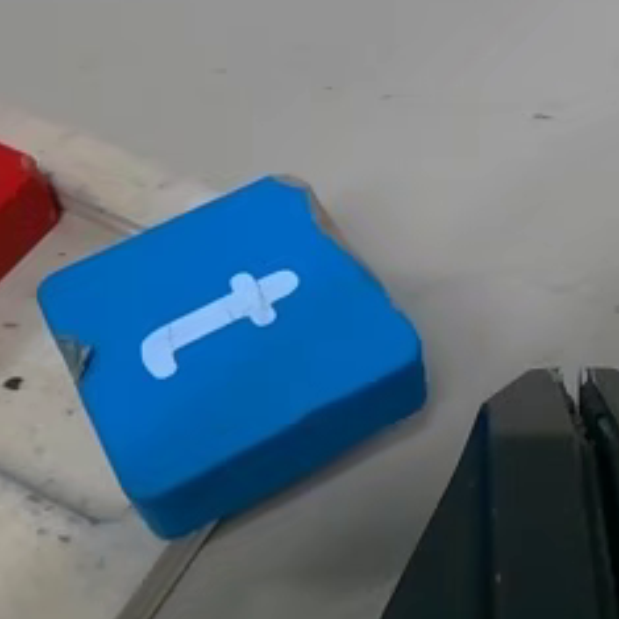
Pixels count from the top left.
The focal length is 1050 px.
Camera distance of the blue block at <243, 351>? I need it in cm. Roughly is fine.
Maybe 10 centimeters.
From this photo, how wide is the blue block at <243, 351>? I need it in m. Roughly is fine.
The blue block at <243, 351>: about 0.03 meters.
